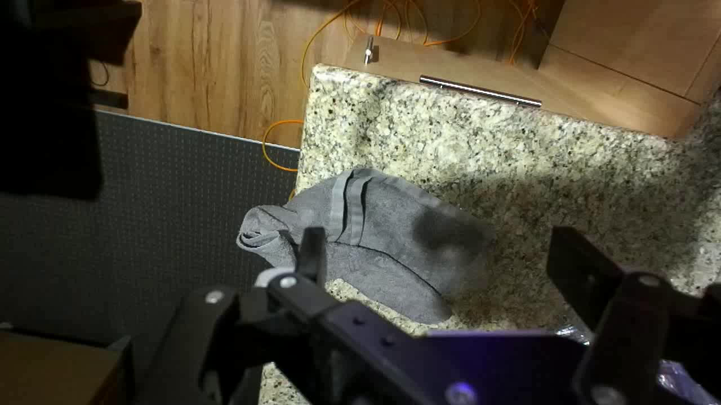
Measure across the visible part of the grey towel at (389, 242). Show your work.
Real size ≈ 36.8 cm
Endpoints: (288, 203), (486, 280)
Apparent size = √((486 − 288)² + (280 − 203)²) = 212 px
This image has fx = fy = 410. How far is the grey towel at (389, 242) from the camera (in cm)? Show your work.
Distance from the camera = focal length × real size / apparent size = 410 × 36.8 / 212 = 71.2 cm
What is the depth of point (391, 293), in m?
0.714
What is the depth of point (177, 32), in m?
1.412
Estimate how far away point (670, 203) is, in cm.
64.8
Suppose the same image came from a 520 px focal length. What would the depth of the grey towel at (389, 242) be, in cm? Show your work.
Distance from the camera = focal length × real size / apparent size = 520 × 36.8 / 212 = 90.3 cm
